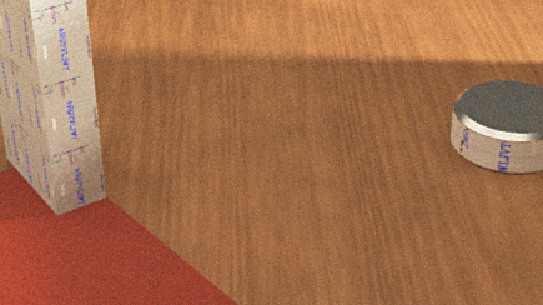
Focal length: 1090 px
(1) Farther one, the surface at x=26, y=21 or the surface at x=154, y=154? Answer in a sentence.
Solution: My answer is the surface at x=154, y=154.
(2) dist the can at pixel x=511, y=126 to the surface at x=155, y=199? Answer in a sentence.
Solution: It's about 25.8 centimetres.
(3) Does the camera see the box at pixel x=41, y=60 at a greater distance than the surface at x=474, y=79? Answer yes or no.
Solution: No.
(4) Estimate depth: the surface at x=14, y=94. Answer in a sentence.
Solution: It's roughly 74.8 centimetres from the lens.
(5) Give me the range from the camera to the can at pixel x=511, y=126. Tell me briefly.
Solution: 78.8 centimetres or so.
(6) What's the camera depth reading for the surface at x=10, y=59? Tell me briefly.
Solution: Looks like 73.1 centimetres.
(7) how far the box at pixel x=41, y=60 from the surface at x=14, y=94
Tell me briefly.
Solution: Somewhere around 7.1 centimetres.
